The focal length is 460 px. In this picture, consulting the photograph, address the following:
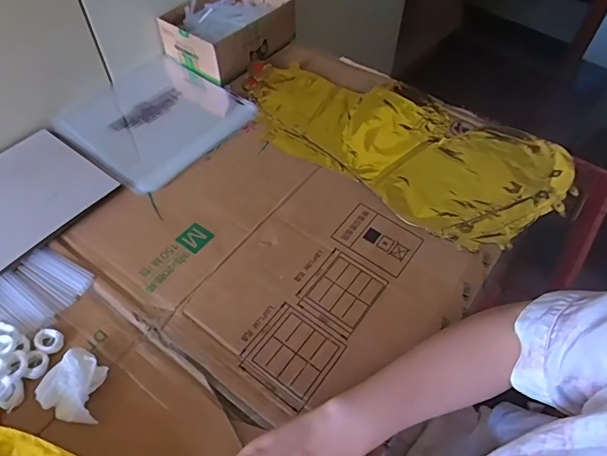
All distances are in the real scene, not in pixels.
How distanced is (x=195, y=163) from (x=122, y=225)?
131 mm

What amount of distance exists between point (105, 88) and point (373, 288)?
1.670 feet

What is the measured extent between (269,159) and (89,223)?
9.45 inches

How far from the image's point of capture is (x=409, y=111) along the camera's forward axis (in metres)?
0.695

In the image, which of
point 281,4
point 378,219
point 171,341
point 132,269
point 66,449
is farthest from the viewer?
point 281,4

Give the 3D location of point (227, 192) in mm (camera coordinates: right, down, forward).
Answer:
(-98, -46, 596)

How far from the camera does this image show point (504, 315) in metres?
0.428

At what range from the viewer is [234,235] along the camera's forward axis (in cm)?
55.0

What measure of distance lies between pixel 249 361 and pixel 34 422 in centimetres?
19.8

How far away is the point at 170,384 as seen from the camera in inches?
17.28

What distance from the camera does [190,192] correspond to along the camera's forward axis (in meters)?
0.590

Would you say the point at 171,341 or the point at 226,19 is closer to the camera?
the point at 171,341

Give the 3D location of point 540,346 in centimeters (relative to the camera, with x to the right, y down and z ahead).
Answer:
(19.5, 9.8, 37.9)

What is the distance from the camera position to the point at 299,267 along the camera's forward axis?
20.66 inches

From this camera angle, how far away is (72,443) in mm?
408

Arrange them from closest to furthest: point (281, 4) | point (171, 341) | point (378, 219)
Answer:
point (171, 341)
point (378, 219)
point (281, 4)

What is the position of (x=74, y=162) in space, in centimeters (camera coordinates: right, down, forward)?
(-29.9, -8.6, 60.0)

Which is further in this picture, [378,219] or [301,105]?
[301,105]

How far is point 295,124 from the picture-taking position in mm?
663

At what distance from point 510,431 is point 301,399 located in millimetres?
202

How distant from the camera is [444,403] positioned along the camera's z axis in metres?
0.407

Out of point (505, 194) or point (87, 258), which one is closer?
point (87, 258)

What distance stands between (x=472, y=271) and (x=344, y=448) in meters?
0.267
